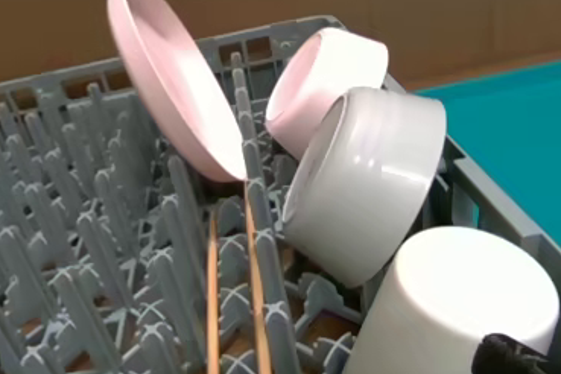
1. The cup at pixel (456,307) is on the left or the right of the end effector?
Right
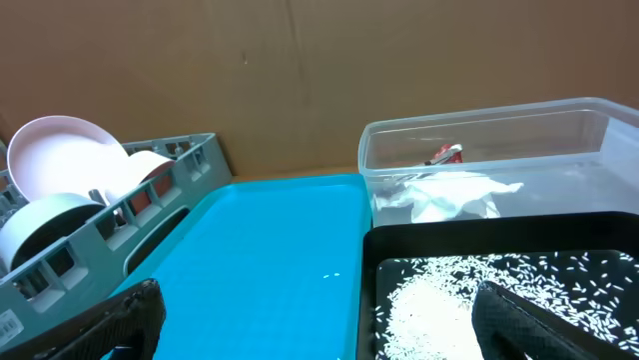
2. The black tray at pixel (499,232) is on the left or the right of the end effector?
Right
